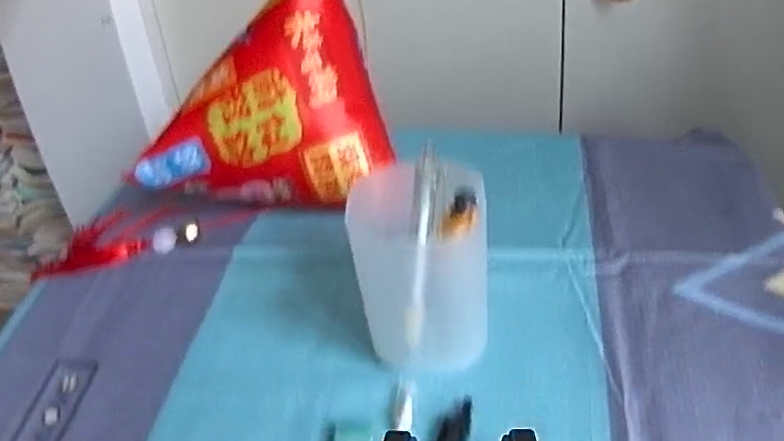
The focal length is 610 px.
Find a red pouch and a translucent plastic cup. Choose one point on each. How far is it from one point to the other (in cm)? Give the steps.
Red pouch: at (283, 121), depth: about 38.8 cm
Translucent plastic cup: at (437, 330), depth: about 31.5 cm
Gap across the image: about 17.3 cm
Depth gap = 38.8 - 31.5 = 7.3 cm
Distance = sqrt(gap across the image^2 + depth gap^2) = sqrt(17.3^2 + 7.3^2) = 18.8 cm
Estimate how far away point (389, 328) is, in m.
0.321
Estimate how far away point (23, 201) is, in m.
0.954
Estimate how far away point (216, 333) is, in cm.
36.3
